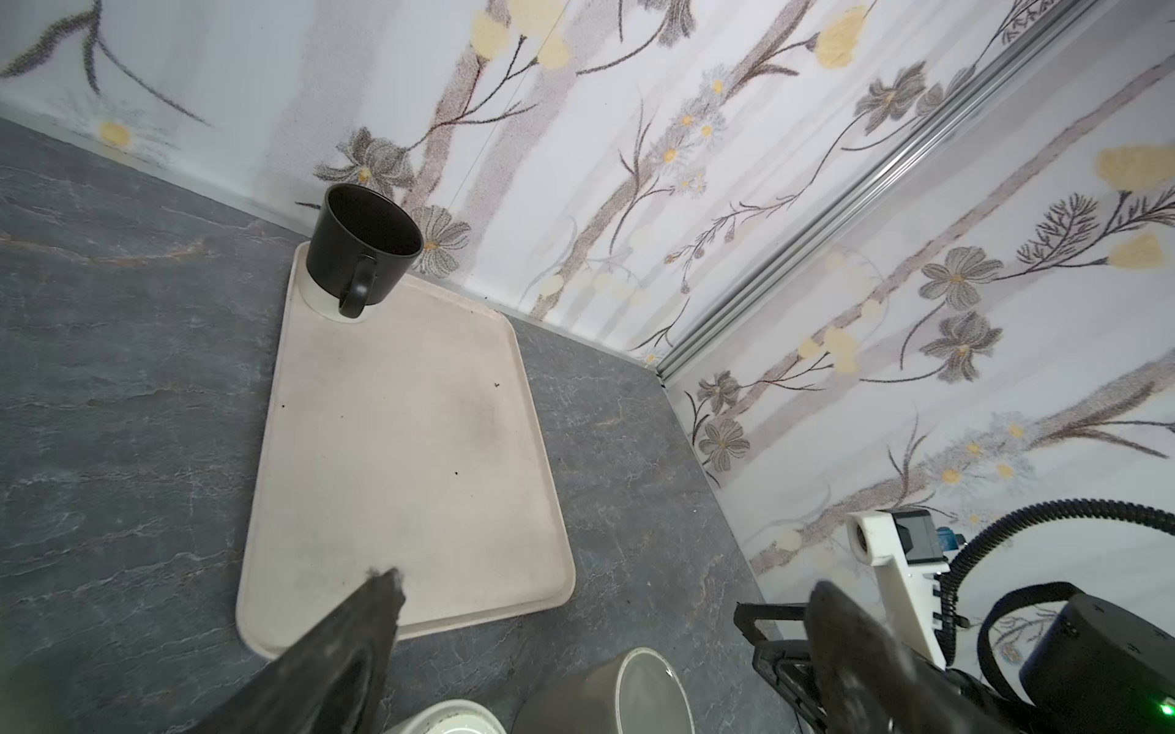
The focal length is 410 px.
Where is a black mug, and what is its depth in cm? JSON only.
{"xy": [363, 248], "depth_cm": 35.4}
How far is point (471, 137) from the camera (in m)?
0.496
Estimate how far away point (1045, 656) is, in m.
0.238
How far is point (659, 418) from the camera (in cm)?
79.7
